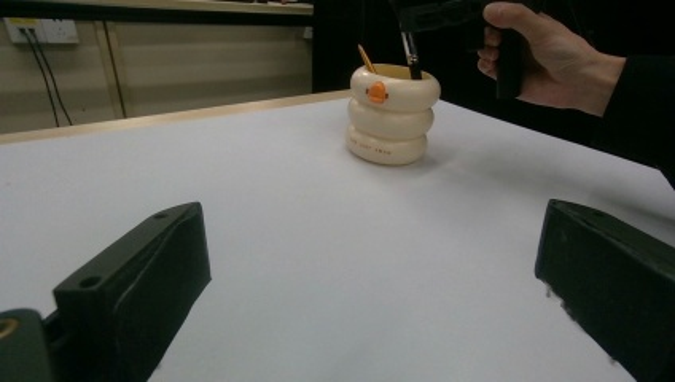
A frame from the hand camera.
Quick check: the cup wider than 6 centimeters? (yes/no)
=> yes
the depth at the cup, in centimeters? Reply in plain English.
=> Estimated at 36.0 centimeters.
